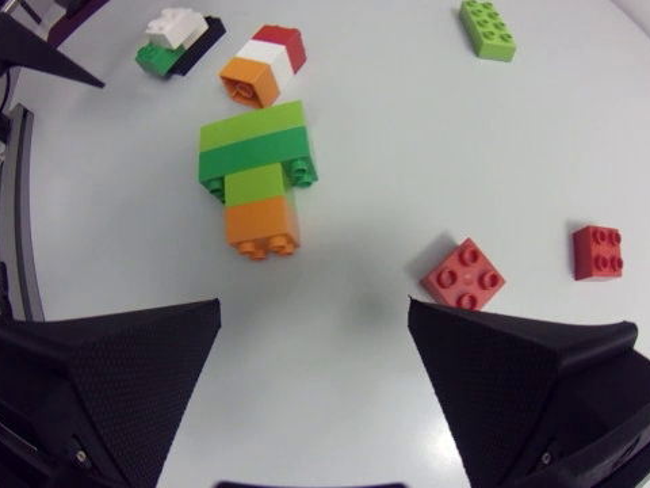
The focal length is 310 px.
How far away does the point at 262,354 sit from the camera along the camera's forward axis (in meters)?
0.16

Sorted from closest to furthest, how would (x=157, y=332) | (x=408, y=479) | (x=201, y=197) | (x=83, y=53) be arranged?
(x=157, y=332), (x=408, y=479), (x=201, y=197), (x=83, y=53)

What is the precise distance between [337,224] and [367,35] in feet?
0.53

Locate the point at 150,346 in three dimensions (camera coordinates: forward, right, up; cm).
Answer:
(6.5, -4.3, -2.6)

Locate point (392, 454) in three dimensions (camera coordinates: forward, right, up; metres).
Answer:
(0.140, 0.038, -0.118)

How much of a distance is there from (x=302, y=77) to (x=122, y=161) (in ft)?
0.53

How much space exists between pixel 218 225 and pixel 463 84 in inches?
7.74

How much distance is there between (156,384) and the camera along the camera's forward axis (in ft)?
0.21

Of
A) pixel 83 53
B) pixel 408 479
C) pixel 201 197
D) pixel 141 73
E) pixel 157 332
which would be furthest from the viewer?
pixel 83 53

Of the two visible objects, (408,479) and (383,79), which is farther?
(383,79)

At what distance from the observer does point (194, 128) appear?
8.05 inches

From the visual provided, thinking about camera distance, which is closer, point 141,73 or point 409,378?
point 409,378

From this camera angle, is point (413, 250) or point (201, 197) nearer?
point (413, 250)

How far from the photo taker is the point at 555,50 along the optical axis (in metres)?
0.18

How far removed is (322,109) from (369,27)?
9.7cm

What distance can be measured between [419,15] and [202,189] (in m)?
0.23

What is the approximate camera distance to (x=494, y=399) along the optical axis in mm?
58

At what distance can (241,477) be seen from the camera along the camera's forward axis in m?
0.14

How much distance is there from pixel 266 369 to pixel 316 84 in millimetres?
189

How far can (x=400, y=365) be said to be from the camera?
15.2cm

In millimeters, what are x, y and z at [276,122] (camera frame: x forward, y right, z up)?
(158, -26, 66)

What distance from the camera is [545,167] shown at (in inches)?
6.49

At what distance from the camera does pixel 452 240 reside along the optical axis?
164 millimetres
